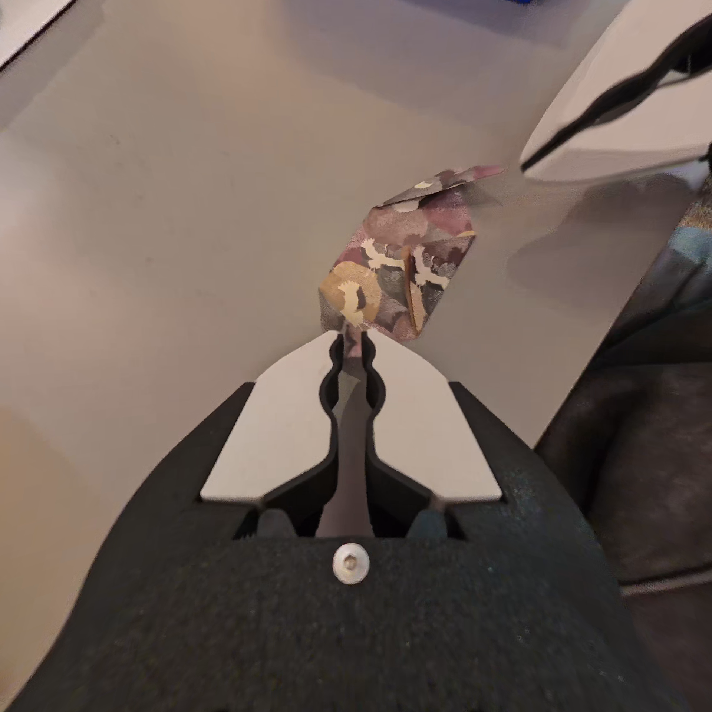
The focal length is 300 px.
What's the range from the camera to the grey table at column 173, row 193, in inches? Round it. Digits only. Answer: 9
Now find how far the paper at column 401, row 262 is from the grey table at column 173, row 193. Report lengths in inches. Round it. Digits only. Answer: 7
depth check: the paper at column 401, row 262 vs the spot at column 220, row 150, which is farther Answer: spot at column 220, row 150
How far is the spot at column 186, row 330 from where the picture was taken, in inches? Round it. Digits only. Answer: 8
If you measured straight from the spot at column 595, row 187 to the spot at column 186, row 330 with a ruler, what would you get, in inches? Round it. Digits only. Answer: 11
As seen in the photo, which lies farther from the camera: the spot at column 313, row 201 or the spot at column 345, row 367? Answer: spot at column 313, row 201
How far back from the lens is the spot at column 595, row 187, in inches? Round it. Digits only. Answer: 7
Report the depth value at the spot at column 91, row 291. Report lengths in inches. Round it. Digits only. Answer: 9
